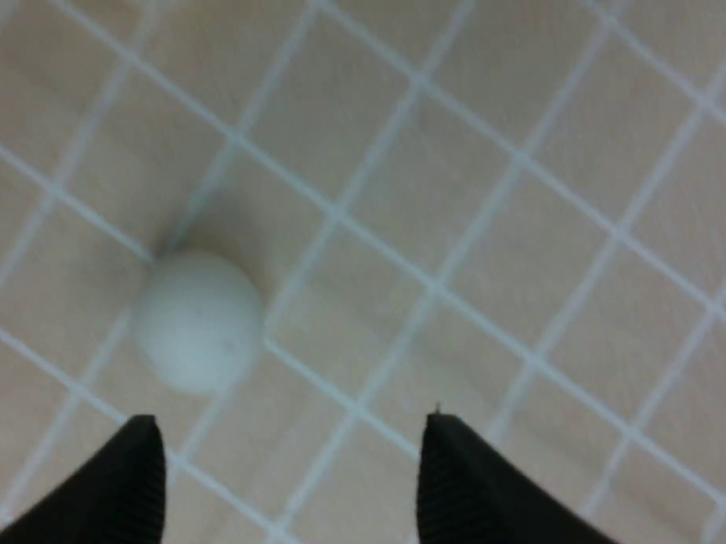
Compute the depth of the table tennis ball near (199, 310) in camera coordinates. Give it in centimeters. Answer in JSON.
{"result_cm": 21.7}

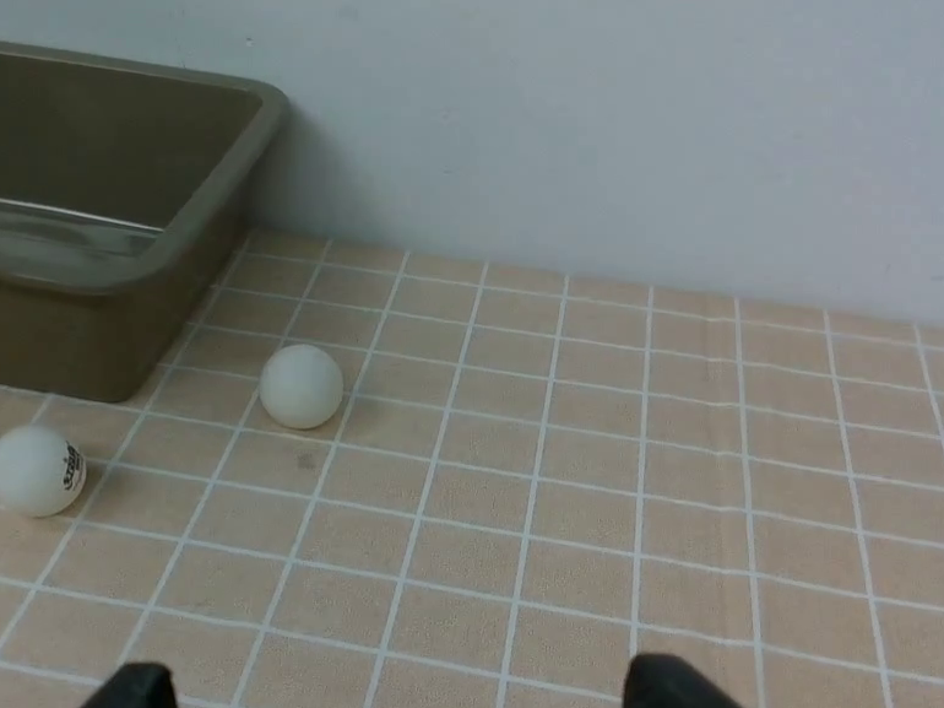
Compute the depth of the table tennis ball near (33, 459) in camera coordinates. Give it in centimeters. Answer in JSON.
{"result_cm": 46.2}

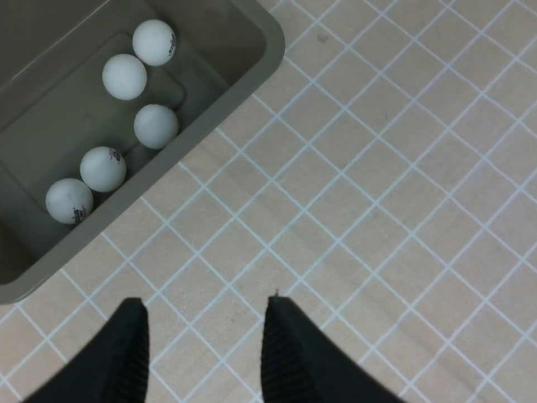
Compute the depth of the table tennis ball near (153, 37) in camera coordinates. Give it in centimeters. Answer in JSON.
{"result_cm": 45.1}

